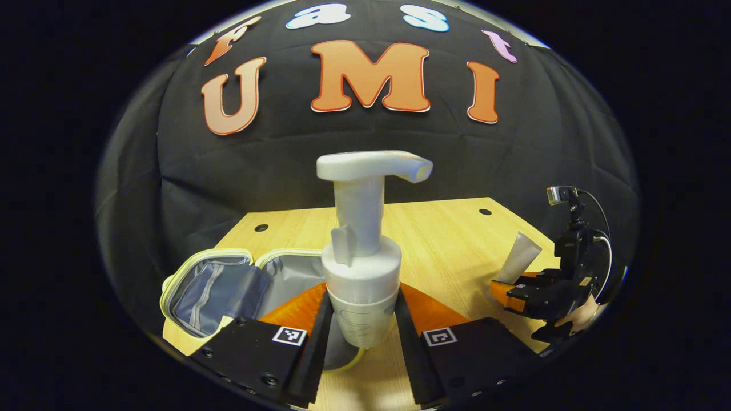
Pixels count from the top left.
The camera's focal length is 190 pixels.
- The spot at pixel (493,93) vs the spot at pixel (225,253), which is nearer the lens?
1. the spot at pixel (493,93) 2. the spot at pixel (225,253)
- 2
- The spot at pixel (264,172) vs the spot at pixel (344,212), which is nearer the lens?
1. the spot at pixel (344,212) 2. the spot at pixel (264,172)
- 1
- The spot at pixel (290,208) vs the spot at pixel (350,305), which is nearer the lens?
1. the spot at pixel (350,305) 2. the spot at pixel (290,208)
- 1
